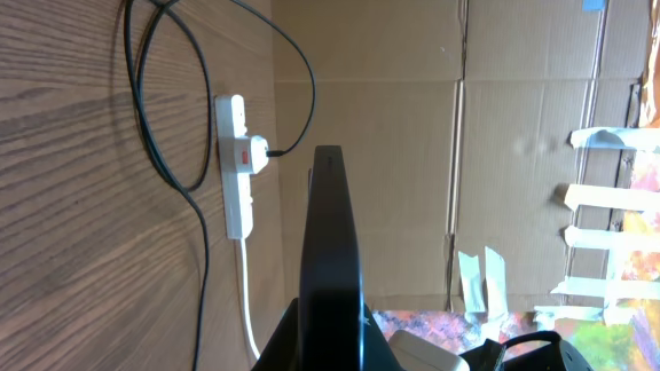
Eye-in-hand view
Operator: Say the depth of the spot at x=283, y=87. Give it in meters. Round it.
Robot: 0.91
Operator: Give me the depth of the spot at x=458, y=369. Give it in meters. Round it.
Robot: 0.19
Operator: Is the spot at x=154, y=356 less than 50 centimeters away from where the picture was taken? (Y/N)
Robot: Y
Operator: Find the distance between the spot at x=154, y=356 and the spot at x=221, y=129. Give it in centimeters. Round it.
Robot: 28
